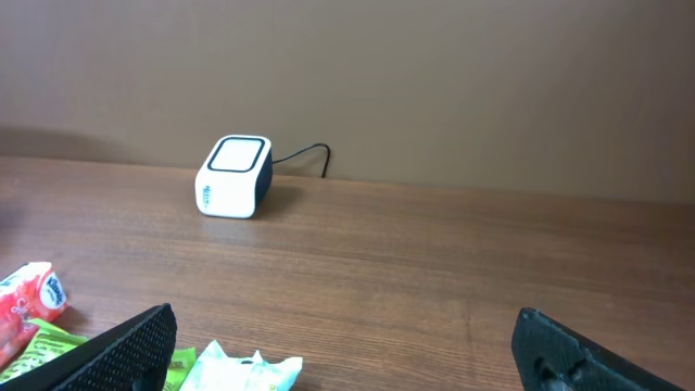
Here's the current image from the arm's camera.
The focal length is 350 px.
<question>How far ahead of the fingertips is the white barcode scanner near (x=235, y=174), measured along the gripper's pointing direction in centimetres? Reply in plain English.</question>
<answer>Depth-wise, along the approach, the white barcode scanner near (x=235, y=174) lies in front of the fingers by 38.5 centimeters.</answer>
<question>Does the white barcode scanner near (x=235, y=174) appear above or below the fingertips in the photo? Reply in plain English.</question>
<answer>The white barcode scanner near (x=235, y=174) appears above the fingertips in the photo.</answer>
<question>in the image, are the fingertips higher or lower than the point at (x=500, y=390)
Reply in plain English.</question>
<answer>In the image, the fingertips appear higher than the point at (x=500, y=390).</answer>
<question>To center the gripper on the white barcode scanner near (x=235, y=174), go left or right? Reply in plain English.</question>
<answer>To center on the white barcode scanner near (x=235, y=174), the arm must translate left.</answer>
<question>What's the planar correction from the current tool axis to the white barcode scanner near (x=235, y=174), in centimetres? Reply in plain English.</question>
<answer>Aligning the claw with the white barcode scanner near (x=235, y=174) in the gripper's own frame takes 15.5 centimeters to the left and 10.7 centimeters down.</answer>
